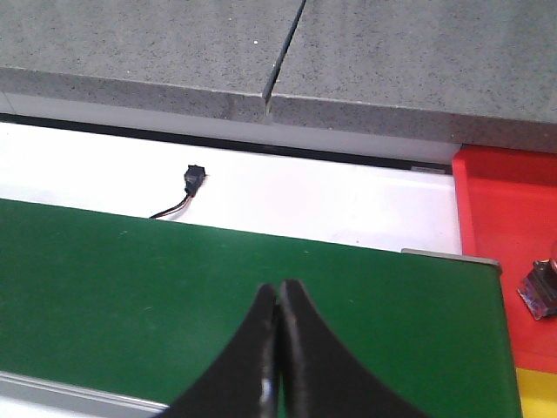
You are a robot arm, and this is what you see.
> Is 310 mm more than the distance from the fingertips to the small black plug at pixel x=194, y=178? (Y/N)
N
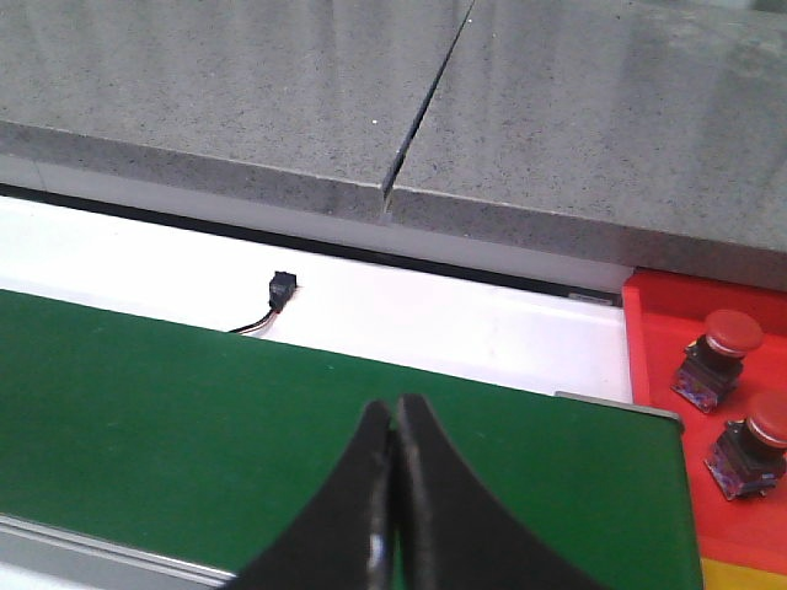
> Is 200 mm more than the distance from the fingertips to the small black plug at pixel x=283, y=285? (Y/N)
N
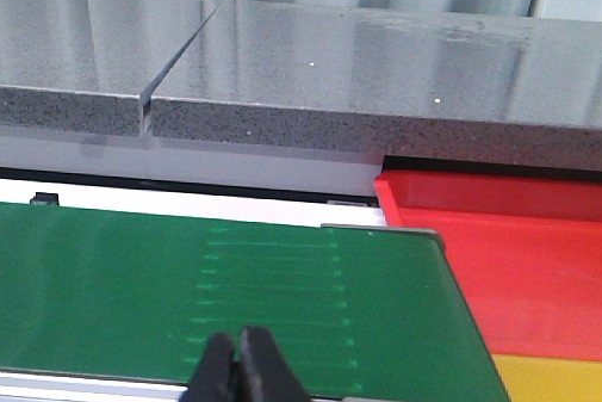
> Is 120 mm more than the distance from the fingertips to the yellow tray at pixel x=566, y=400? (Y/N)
N
